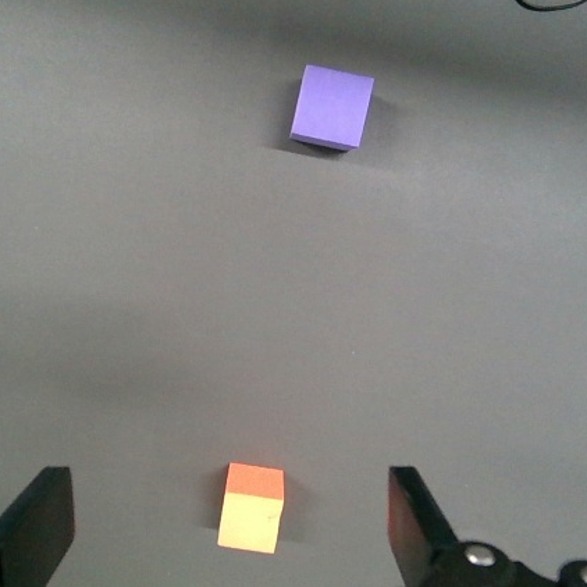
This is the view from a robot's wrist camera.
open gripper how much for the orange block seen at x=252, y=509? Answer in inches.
2.5
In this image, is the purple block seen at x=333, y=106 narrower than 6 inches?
yes
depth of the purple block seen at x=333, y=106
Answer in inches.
19.0
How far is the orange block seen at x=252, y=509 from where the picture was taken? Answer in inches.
21.7
